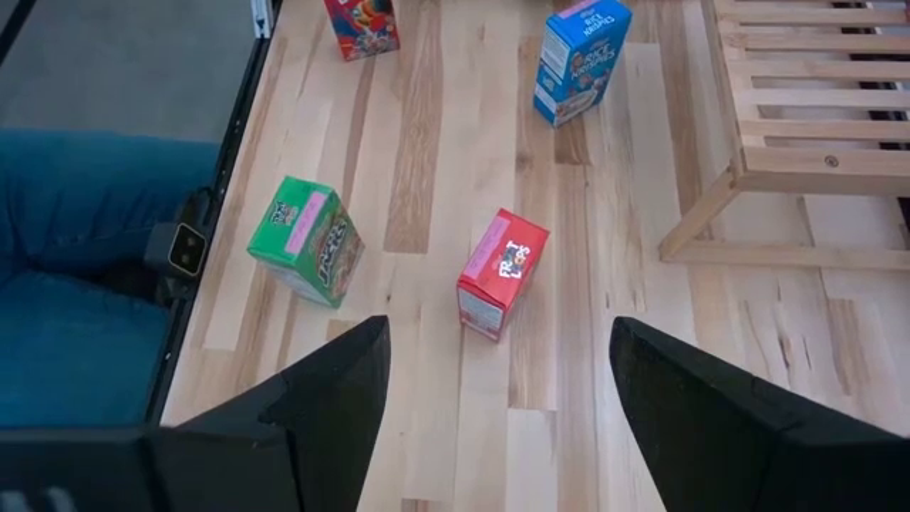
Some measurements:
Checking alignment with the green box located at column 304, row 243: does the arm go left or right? left
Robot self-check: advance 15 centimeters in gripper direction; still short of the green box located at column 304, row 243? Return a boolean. True
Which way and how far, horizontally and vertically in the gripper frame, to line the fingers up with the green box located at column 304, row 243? 13.2 centimeters to the left, then 5.8 centimeters down
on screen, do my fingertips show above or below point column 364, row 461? Above
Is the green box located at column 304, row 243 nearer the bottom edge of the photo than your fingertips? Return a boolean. False
